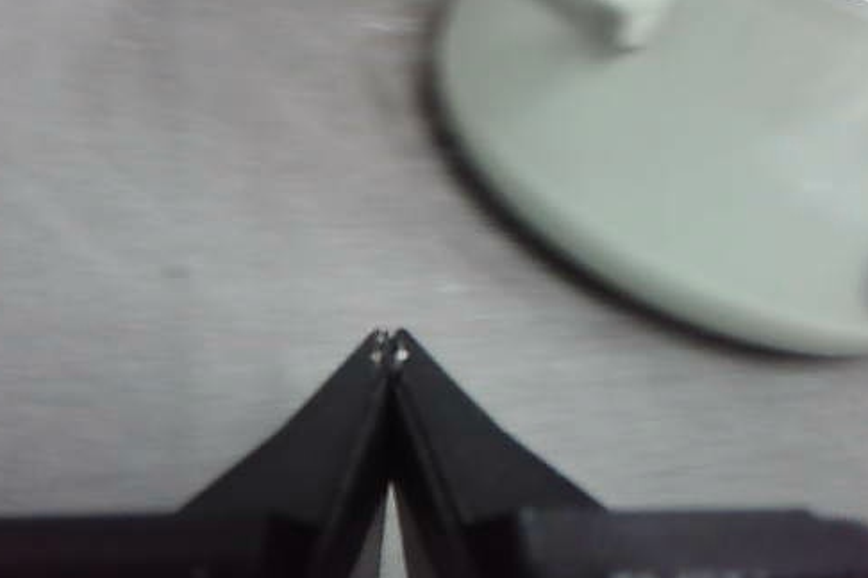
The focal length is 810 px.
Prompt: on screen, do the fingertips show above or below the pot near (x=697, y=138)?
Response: below

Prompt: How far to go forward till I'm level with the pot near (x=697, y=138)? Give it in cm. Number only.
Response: 11.5

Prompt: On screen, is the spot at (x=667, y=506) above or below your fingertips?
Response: below

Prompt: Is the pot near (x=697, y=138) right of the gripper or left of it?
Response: right

